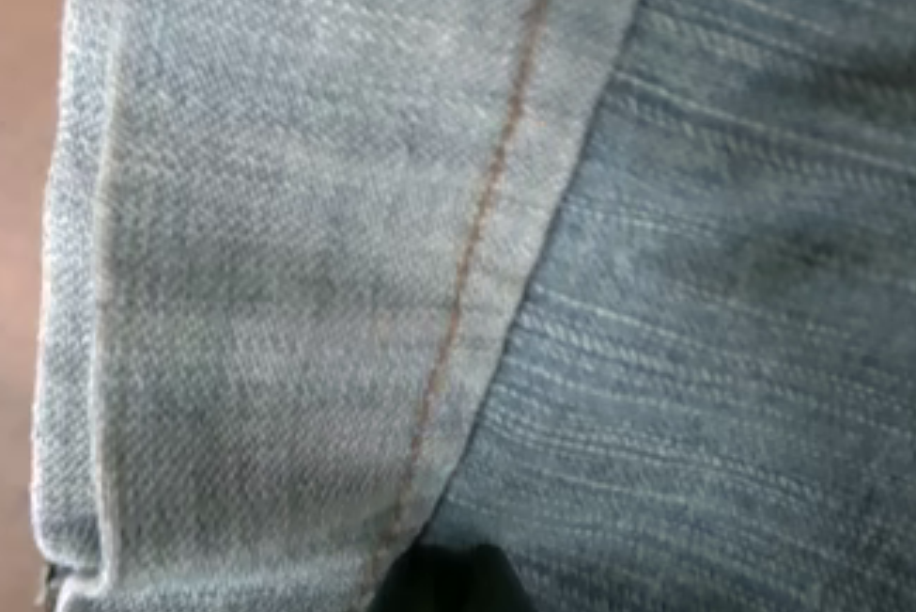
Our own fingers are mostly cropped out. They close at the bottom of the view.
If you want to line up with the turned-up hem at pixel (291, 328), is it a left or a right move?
left
